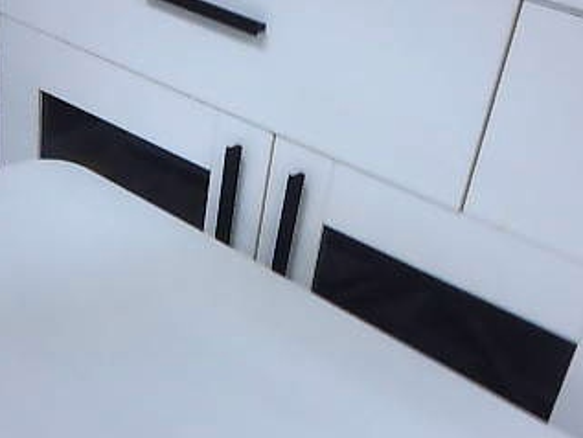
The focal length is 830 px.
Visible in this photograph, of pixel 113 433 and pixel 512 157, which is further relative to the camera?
pixel 512 157

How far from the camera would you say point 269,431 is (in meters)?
0.614

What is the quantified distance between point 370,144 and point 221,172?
0.605ft

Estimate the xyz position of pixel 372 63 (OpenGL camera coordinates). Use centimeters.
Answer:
(7.0, 13.4, -71.6)

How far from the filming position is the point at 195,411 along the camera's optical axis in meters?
0.619

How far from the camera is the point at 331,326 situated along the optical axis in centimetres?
73.9

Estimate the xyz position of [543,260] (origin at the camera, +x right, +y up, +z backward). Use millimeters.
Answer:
(209, -34, -687)

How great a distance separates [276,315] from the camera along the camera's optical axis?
740mm

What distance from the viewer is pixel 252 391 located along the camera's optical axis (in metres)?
0.650

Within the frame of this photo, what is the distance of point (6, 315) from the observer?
2.239 feet

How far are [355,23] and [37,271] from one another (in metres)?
0.352

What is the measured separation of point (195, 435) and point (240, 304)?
16.7cm

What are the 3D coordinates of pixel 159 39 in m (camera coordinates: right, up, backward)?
(-0.134, 0.182, -0.849)

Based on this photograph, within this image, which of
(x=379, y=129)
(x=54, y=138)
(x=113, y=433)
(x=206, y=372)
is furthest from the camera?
(x=54, y=138)

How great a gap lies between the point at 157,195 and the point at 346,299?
0.828 feet

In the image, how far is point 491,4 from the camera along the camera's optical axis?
63.8 cm

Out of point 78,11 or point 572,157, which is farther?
point 78,11

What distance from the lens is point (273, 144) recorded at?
81.1cm

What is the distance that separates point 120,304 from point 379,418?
24.0cm

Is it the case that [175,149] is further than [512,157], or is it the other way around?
[175,149]

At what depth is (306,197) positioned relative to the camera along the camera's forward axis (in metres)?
0.809

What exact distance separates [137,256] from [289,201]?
0.153 metres

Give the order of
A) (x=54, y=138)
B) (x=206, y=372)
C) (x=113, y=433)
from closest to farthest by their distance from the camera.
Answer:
(x=113, y=433) < (x=206, y=372) < (x=54, y=138)
